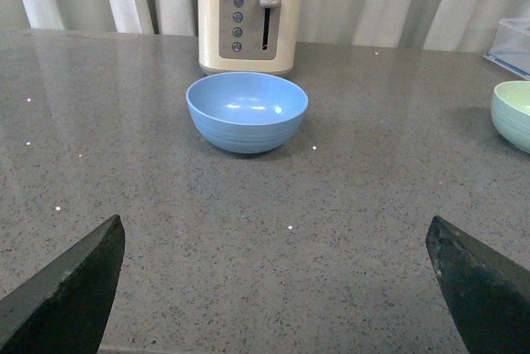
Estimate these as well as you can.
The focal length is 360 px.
Input: Along the gripper's pointing direction, how far is the fingertip plane from the blue bowl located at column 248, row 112 (inches)?
Output: 14.1 inches.
